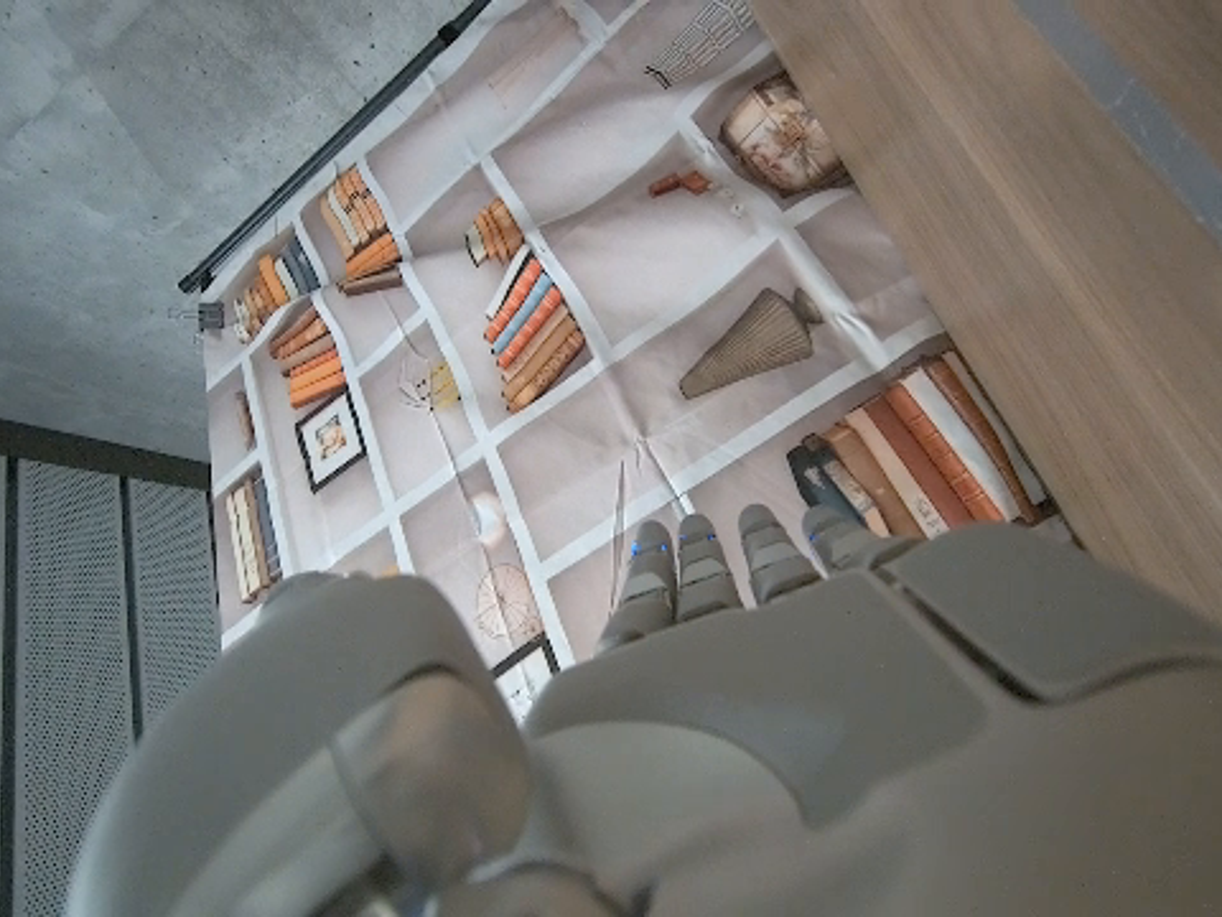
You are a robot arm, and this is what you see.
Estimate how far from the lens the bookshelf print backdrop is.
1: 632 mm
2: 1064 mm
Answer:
1
